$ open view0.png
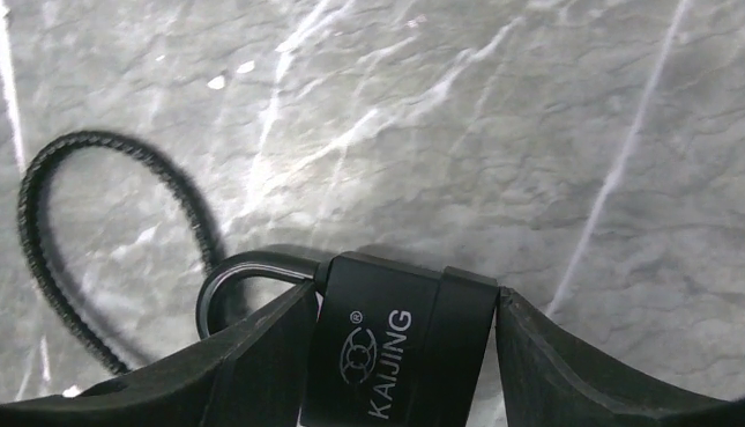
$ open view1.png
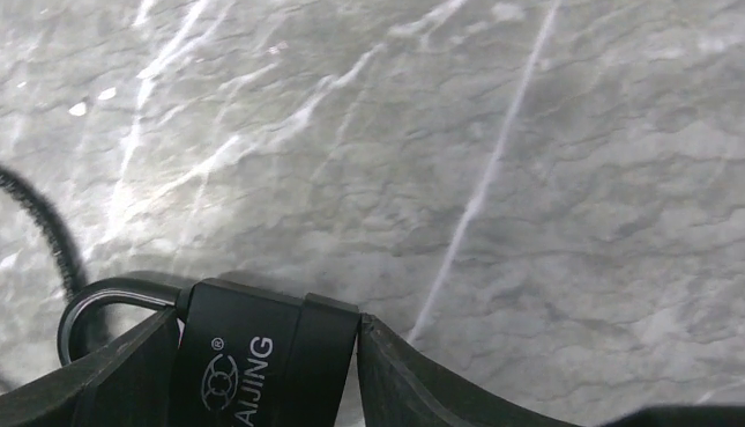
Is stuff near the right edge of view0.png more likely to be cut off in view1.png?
No

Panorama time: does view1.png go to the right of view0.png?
Yes

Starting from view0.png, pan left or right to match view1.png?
Right

